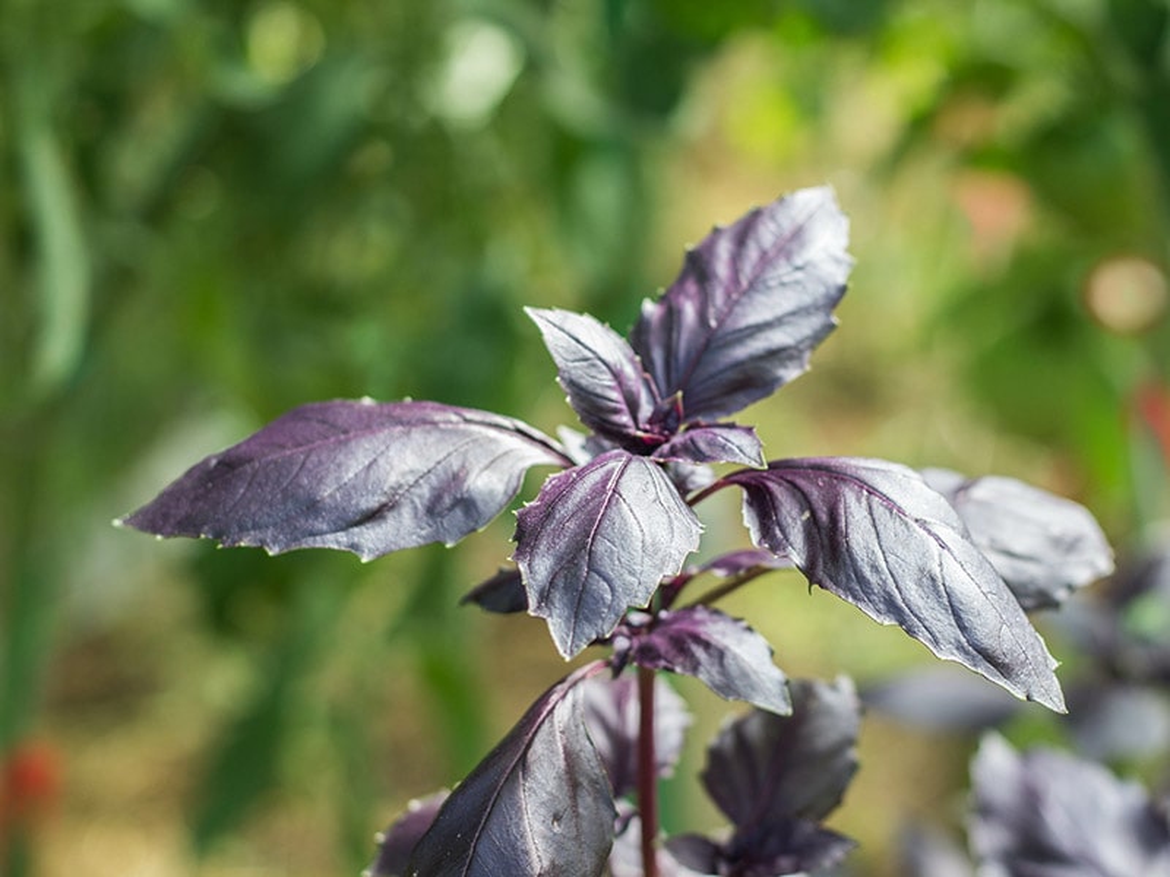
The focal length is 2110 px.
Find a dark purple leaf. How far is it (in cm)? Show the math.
Pixel: (353, 480)
Opposite edges: (129, 519), (559, 453)
Apparent size = √((559 - 129)² + (519 - 453)²) = 435 px
Real size ≈ 5.8 cm
Distance = focal length × real size / apparent size = 2110 × 5.8 / 435 = 28.1 cm
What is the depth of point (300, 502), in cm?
27.8
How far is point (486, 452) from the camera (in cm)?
28.8
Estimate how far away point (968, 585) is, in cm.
26.9
